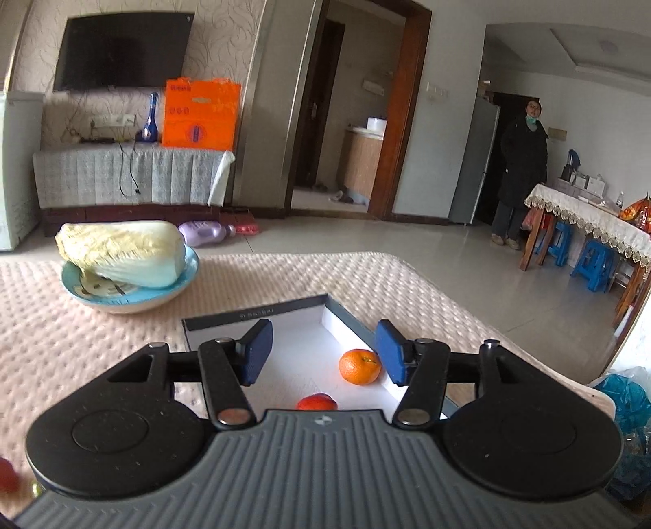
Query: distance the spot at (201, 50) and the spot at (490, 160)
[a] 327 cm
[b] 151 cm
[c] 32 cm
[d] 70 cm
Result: [a] 327 cm
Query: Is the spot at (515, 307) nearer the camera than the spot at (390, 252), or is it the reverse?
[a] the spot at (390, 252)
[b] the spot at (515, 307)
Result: [b] the spot at (515, 307)
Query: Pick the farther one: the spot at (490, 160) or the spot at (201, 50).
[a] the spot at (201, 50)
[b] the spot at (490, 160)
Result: [b] the spot at (490, 160)
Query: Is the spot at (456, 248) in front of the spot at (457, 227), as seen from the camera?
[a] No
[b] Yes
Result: [b] Yes
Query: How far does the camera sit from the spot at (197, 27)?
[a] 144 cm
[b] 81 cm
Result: [a] 144 cm
